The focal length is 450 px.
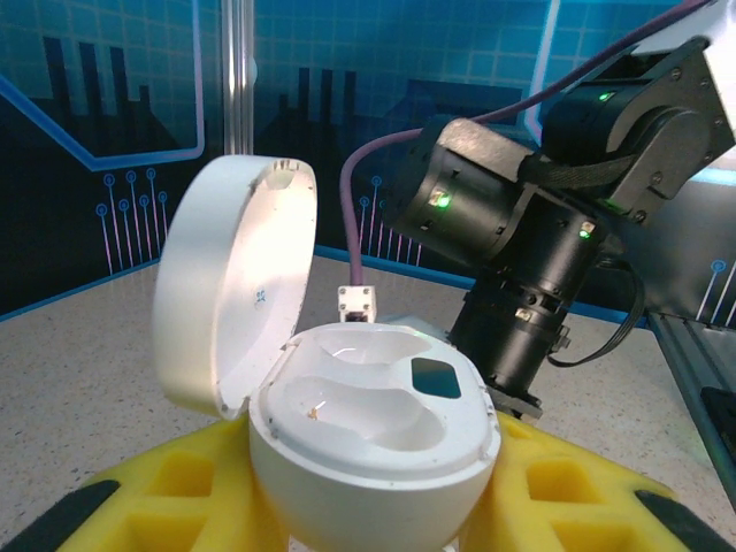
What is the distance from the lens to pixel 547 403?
0.44 m

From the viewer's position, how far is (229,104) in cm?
78.9

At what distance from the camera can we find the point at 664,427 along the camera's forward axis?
0.42m

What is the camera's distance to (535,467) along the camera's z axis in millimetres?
67

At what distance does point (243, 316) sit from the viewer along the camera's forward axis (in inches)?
3.35

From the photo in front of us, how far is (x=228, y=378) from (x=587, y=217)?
0.23 meters

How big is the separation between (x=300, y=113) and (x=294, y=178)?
75.0cm

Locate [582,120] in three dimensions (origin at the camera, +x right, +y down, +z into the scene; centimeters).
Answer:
(11.5, -8.3, 23.8)

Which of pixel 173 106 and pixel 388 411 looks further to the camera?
pixel 173 106

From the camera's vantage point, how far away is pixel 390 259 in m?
0.81

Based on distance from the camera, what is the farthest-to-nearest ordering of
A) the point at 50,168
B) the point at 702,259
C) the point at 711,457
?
1. the point at 702,259
2. the point at 50,168
3. the point at 711,457

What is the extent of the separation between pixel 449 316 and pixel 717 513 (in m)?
0.33

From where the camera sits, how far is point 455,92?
67.8 centimetres

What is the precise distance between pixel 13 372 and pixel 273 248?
0.45m

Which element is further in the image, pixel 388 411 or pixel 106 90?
pixel 106 90

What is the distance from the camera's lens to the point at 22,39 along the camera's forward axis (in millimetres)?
487

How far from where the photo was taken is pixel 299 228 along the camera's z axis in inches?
3.88

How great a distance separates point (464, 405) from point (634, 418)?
0.45m

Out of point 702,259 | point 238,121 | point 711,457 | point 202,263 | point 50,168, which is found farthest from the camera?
point 238,121

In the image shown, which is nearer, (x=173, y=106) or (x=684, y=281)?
(x=684, y=281)

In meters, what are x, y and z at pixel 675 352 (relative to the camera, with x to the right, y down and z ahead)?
(0.385, 0.096, 0.554)

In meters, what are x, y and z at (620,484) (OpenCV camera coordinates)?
(0.035, 0.029, 0.062)

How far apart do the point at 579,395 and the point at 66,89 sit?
2.247 ft
